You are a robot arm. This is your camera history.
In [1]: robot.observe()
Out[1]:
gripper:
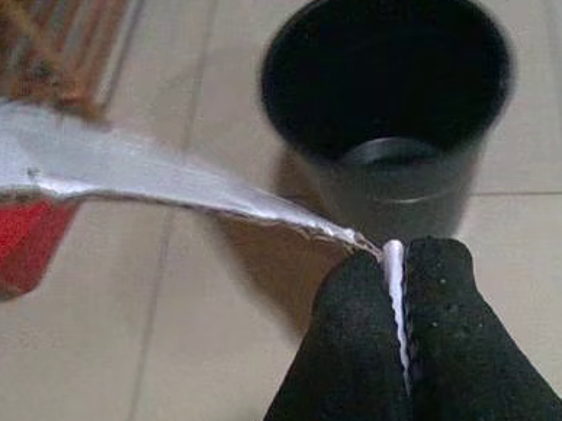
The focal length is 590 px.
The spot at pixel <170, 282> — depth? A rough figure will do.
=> approximately 823 mm
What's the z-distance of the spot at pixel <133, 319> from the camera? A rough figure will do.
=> approximately 810 mm
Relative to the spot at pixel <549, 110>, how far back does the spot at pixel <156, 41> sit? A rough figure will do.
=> approximately 215 mm
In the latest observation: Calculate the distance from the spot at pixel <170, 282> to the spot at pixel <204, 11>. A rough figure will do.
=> approximately 491 mm
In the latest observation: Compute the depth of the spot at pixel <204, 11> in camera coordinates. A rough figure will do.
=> approximately 1043 mm
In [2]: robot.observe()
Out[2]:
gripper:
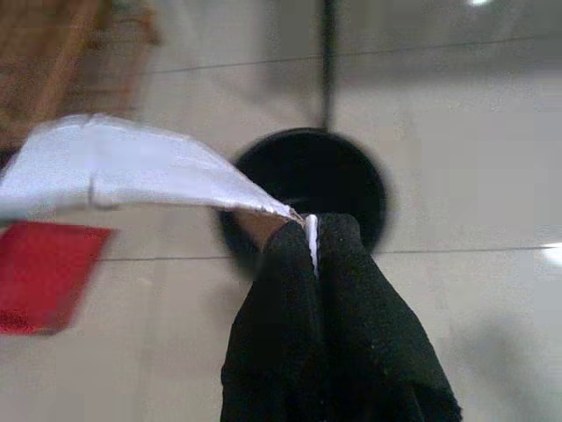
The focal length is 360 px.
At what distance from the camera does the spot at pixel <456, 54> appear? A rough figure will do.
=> approximately 892 mm
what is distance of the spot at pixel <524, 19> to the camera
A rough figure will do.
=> approximately 907 mm
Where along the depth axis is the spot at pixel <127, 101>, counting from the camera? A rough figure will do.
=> approximately 906 mm
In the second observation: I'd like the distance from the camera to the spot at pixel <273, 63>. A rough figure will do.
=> approximately 941 mm
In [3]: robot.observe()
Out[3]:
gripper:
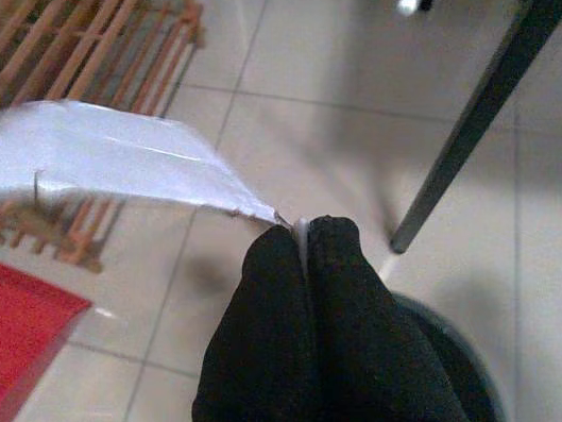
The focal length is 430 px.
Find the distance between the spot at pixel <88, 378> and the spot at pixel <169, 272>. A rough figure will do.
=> approximately 213 mm
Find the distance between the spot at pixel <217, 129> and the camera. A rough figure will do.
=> approximately 861 mm
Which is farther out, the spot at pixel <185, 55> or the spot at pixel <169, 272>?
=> the spot at pixel <185, 55>
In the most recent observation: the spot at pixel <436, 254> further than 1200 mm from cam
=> nope
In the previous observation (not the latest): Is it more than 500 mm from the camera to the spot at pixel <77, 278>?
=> yep
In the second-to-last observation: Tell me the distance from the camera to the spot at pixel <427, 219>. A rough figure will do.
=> approximately 736 mm
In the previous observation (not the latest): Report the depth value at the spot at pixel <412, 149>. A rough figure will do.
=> approximately 809 mm
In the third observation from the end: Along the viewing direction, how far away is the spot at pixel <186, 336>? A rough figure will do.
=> approximately 784 mm
